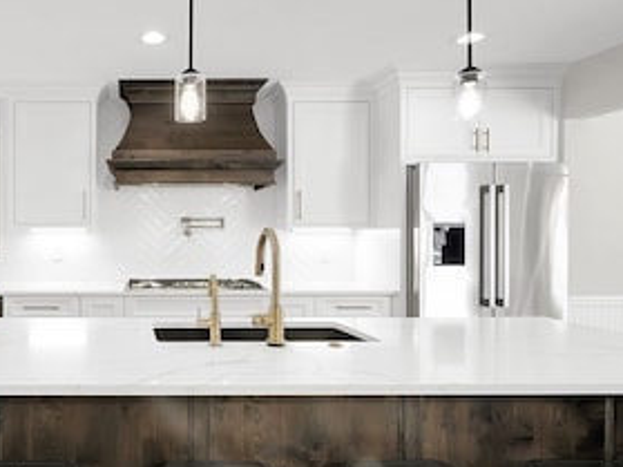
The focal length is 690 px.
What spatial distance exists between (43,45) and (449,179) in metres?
2.52

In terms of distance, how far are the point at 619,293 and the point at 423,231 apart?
1.63 m

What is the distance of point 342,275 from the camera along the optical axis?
535cm

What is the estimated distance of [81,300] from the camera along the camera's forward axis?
4.29 metres

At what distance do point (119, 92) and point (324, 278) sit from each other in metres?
2.01

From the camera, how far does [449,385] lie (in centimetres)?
172

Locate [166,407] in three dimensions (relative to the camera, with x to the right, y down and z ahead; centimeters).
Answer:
(-42, 51, 196)

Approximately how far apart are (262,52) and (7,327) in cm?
227

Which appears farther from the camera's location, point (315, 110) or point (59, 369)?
point (315, 110)

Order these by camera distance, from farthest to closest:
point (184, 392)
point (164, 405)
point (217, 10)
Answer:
1. point (217, 10)
2. point (164, 405)
3. point (184, 392)

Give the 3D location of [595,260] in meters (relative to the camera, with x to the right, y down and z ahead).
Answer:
(1.82, 0.19, 5.21)

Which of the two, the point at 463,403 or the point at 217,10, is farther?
the point at 217,10

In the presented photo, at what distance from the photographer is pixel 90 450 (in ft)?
6.27

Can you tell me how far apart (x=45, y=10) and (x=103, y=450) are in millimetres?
2135

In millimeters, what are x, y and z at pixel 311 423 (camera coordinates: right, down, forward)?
(-10, 560, 2070)

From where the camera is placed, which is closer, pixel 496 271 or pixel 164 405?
pixel 164 405

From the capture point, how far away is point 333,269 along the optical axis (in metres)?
5.31

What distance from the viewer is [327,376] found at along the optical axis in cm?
174

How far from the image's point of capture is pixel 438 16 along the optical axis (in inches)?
142

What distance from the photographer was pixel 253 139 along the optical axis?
4696 millimetres

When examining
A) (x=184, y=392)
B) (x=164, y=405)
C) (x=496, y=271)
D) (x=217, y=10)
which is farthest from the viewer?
(x=496, y=271)

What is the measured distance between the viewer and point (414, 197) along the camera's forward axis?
4507mm

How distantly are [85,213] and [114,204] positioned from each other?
0.45 meters
